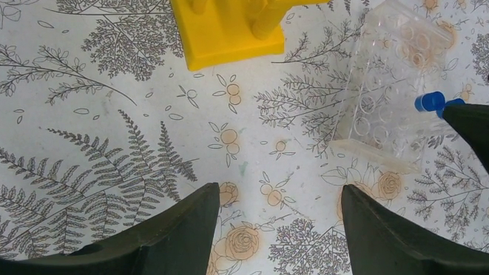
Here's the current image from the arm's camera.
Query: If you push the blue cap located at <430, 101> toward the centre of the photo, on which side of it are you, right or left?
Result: right
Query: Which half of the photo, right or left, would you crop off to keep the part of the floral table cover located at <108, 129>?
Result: right
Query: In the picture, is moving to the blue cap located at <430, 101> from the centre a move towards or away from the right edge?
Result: towards
